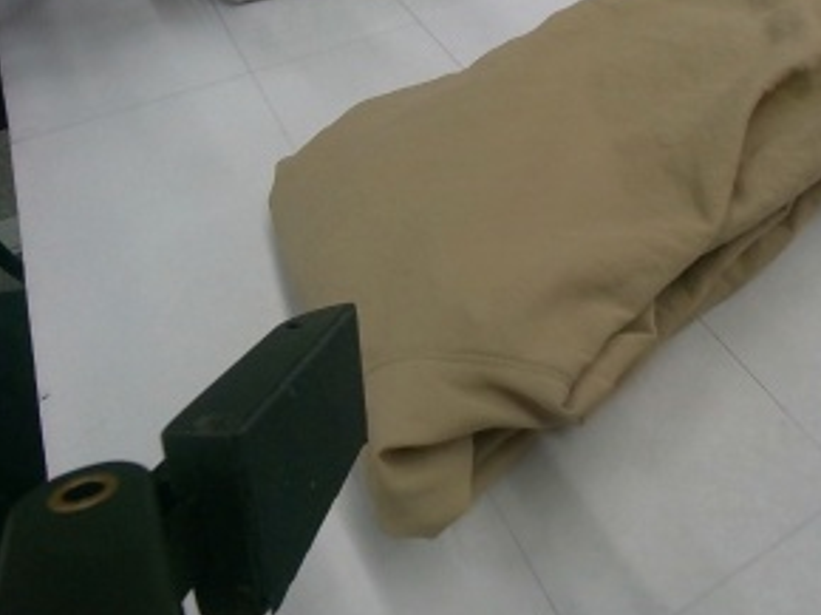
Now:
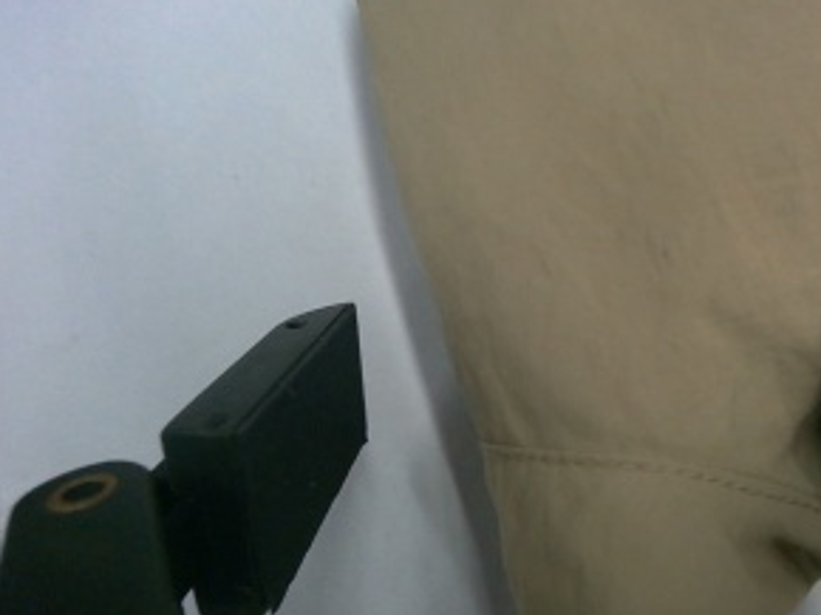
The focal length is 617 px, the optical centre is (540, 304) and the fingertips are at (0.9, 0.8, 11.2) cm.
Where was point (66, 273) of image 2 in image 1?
[96, 388]
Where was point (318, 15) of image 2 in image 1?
[248, 222]
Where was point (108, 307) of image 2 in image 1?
[124, 402]
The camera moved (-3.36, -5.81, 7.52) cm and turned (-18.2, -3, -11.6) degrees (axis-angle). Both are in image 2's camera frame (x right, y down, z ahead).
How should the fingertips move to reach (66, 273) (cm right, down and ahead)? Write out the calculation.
Match in image 1: (96, 388)
Lens distortion: small
Corrected for the turn = (96, 388) rotated by (18.2, 3, 11.6) degrees = (143, 104)
Disparity in y = 104 - 273 = -169 px
Pixels from centre = 104 - 304 = -200 px
Depth = (focal length · move down - pixels from centre · move ahead) / disparity = (617 · (-5.81) - (-200) · 7.52) / (-169) = (-3584.77 - (-1504)) / (-169) = -2080.77 / (-169) = 12.3 cm
Right of the camera ≈ -9.6 cm
Down from the camera ≈ -0.6 cm
From the fingertips = (right, down, depth) - fingertips = (-9.6, -0.6, 12.3) - (0.9, 0.8, 11.2) = (-10.5, -1.4, 1.1) cm
If I closed now, would that point be between the fingertips? no
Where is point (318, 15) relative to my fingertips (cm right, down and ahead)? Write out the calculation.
Match in image 1: (248, 222)
Lens distortion: small
Corrected for the turn = (248, 222) rotated by (18.2, 3, 11.6) degrees = (301, -50)
Disparity in y = -50 - 15 = -65 px
Pixels from centre = -50 - 304 = -354 px
Depth = (focal length · move down - pixels from centre · move ahead) / disparity = (617 · (-5.81) - (-354) · 7.52) / (-65) = (-3584.77 - (-2662.08)) / (-65) = -922.69 / (-65) = 14.2 cm
Right of the camera = (x - centre x) · depth / focal length = (318 - 540) · 14.2 / 617 = -5.1 cm
Down from the camera = (y - centre y) · depth / focal length = (15 - 304) · 14.2 / 617 = -6.7 cm
From the fingertips = (right, down, depth) - fingertips = (-5.1, -6.7, 14.2) - (0.9, 0.8, 11.2) = (-6.0, -7.5, 3.0) cm
If I closed now, would that point be between the fingertips? no
